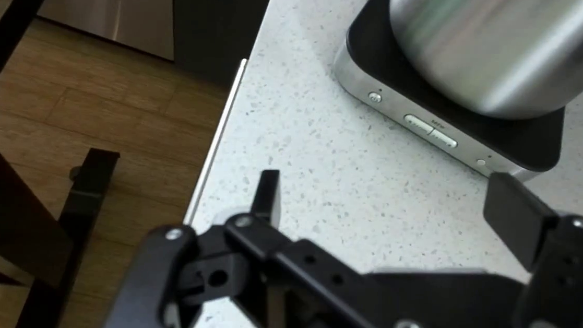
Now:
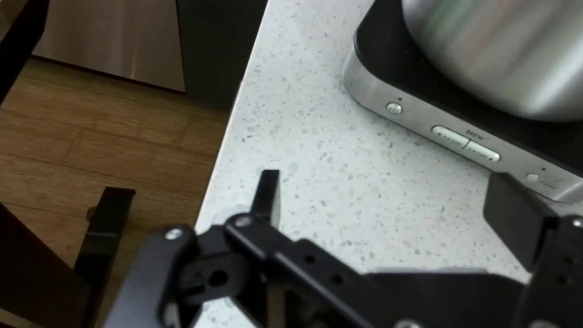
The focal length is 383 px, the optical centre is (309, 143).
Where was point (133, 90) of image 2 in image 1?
[121, 54]
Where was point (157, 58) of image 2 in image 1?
[148, 24]
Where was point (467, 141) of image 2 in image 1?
[432, 129]
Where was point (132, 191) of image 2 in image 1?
[117, 155]
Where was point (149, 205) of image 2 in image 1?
[132, 168]
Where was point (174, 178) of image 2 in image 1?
[158, 145]
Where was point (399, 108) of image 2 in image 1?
[378, 97]
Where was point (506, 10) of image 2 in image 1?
[470, 26]
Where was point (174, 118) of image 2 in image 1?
[160, 86]
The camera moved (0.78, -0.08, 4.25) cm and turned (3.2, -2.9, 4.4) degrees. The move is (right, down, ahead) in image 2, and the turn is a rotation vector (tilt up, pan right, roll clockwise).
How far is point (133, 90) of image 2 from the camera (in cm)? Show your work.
Same point in image 1: (121, 54)
Lens distortion: small
Corrected for the turn = (121, 54) rotated by (-3.2, 2.9, -4.4) degrees = (141, 91)
Shift in x = 141 - 133 = 8 px, too small to triangulate
Depth by eye: about 127.6 cm
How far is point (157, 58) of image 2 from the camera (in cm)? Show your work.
Same point in image 1: (148, 24)
Lens distortion: small
Corrected for the turn = (148, 24) rotated by (-3.2, 2.9, -4.4) degrees = (165, 61)
Shift in x = 165 - 157 = 8 px, too small to triangulate
Depth by eye: about 110.8 cm
